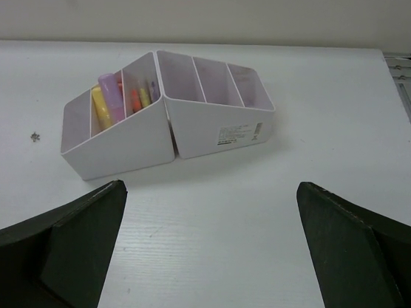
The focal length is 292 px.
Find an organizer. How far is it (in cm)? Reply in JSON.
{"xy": [198, 115], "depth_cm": 36.6}
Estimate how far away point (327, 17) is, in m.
0.541
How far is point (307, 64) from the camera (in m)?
0.558
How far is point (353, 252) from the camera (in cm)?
9.0
